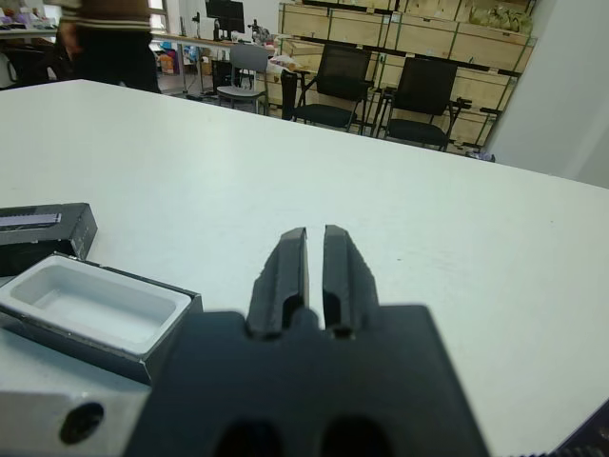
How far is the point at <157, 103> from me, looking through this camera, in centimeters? 64.4 centimeters
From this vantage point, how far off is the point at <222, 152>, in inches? 17.2 inches
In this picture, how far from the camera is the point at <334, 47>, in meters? 2.294 meters
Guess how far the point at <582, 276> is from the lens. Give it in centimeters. 27.4 centimeters
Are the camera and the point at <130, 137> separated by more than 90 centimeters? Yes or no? no
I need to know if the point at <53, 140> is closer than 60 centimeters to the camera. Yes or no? yes
